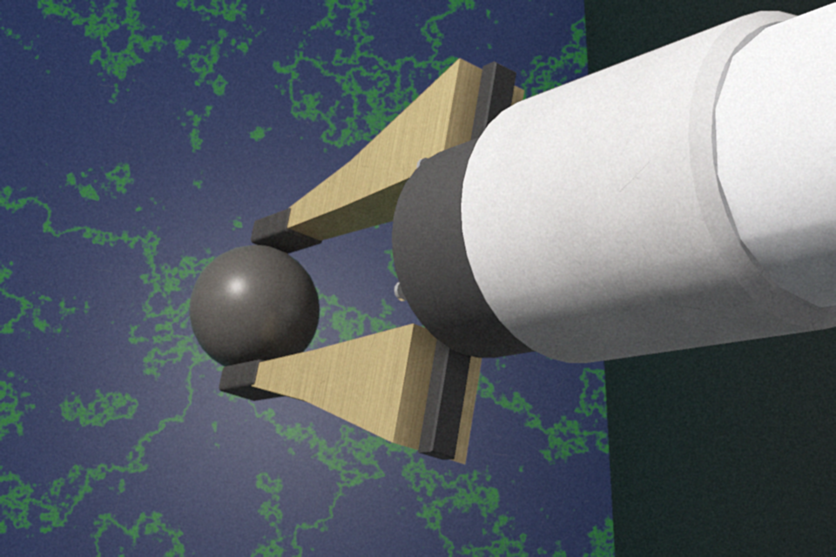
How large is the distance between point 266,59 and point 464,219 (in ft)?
4.40

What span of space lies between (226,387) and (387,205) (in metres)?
0.08

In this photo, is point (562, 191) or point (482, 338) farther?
point (482, 338)

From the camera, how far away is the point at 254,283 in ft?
1.44

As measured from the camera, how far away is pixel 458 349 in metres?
0.35

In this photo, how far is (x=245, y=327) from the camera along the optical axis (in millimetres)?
438

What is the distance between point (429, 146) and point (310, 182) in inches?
48.04

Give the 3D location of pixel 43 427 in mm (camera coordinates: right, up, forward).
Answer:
(-415, -165, 1535)

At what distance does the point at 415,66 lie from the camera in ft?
5.31

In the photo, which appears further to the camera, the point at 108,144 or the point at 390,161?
the point at 108,144

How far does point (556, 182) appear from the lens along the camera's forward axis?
29.2 cm

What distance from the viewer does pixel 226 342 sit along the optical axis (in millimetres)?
441

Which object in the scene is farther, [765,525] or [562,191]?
[765,525]

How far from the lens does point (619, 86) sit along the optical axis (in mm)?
287

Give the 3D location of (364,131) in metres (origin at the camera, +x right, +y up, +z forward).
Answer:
(-0.062, 0.169, 1.602)

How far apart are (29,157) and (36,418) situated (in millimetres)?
301

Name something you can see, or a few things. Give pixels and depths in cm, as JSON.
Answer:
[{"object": "ball", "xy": [253, 306], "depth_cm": 43.8}]

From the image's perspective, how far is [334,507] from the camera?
151.6 centimetres
